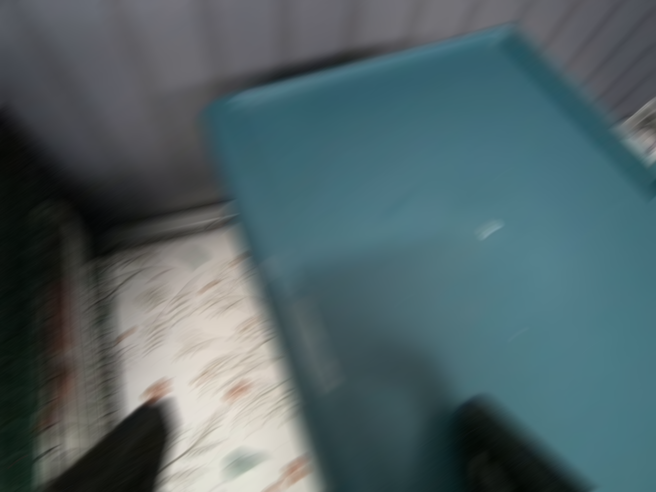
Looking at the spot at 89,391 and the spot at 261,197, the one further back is the spot at 89,391.
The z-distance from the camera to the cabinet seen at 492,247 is 5 inches.
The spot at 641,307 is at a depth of 5 inches.
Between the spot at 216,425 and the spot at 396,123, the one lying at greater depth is the spot at 216,425.
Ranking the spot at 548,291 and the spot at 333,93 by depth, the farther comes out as the spot at 333,93.
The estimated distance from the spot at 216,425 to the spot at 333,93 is 11 inches.
